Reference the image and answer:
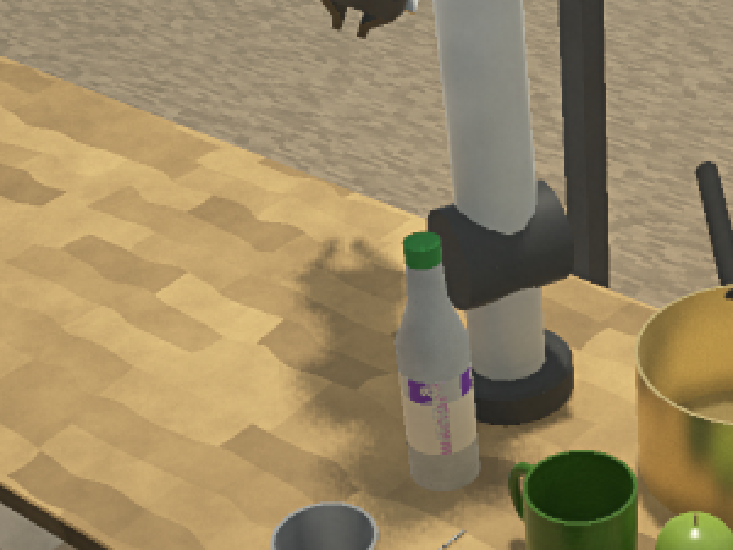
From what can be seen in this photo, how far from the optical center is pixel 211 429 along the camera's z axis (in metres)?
1.47

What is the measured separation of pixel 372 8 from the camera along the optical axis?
1481 mm

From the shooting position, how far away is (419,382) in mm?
1302

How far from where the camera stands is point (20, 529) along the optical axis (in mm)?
2550

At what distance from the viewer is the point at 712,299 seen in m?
1.37

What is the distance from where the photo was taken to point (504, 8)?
1249 mm
